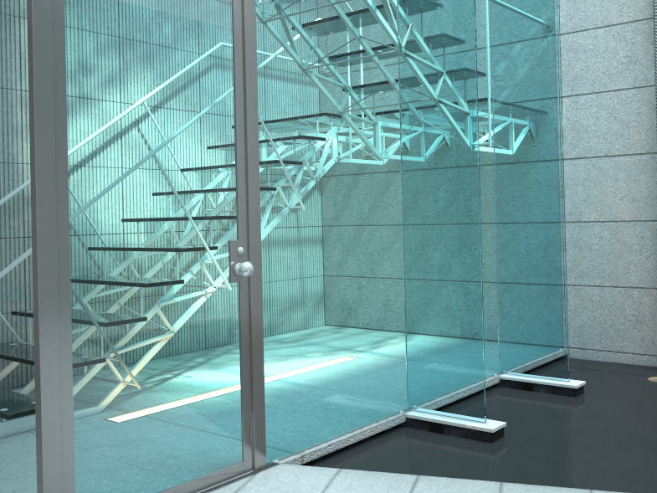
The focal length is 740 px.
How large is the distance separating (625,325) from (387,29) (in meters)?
2.53

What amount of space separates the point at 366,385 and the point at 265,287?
0.76 m

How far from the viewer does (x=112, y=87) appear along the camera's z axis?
213 cm

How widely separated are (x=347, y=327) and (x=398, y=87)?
1114 millimetres

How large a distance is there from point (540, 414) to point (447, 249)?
940 millimetres

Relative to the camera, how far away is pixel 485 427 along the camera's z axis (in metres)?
3.11

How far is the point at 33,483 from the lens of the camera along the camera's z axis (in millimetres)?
2512

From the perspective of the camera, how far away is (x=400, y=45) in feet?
10.9

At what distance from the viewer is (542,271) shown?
3955 millimetres

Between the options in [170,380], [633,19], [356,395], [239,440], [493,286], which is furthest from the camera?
[633,19]

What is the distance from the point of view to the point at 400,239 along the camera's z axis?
3.35m

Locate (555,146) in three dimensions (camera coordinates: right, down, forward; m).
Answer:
(1.17, -0.52, 3.88)

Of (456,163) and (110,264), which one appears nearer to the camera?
(110,264)

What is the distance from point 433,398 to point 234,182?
1.42 meters

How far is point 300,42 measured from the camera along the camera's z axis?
2790 mm

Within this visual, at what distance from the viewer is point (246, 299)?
258 cm

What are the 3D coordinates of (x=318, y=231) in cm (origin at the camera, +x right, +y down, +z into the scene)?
(-4, -6, 289)

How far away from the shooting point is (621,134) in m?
4.59

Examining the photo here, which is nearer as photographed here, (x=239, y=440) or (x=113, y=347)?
(x=113, y=347)

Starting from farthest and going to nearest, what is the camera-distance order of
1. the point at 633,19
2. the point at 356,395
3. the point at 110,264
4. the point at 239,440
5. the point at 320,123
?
the point at 633,19
the point at 356,395
the point at 320,123
the point at 239,440
the point at 110,264

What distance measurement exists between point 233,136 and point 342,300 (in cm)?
86

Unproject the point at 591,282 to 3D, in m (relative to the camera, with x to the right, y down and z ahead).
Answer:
(1.65, 0.22, 4.76)

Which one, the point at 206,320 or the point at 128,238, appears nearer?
the point at 128,238
